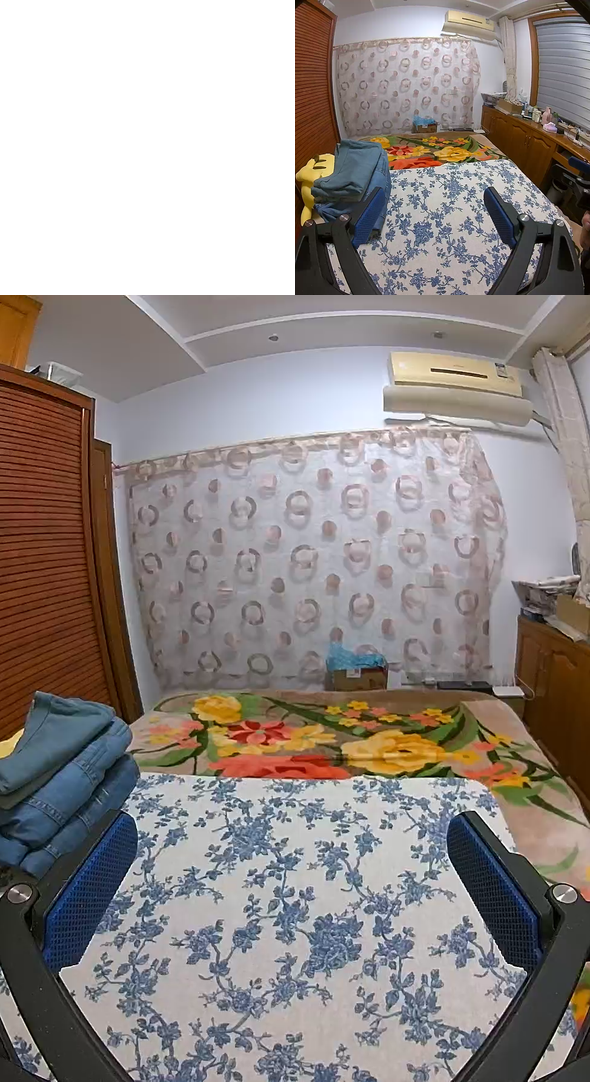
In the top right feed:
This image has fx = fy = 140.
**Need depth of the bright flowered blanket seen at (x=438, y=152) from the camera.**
~113.3 centimetres

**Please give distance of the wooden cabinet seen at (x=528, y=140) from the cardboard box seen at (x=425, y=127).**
~137.3 centimetres

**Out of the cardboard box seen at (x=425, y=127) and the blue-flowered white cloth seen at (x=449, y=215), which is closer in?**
the blue-flowered white cloth

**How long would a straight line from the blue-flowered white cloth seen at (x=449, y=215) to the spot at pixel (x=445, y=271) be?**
~14.7 centimetres

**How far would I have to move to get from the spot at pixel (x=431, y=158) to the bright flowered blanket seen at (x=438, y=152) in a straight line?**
~12.5 centimetres

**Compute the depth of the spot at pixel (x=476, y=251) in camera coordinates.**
~23.1 centimetres

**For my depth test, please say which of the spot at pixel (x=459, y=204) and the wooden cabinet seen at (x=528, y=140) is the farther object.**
the wooden cabinet seen at (x=528, y=140)

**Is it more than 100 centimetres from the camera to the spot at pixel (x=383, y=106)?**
yep

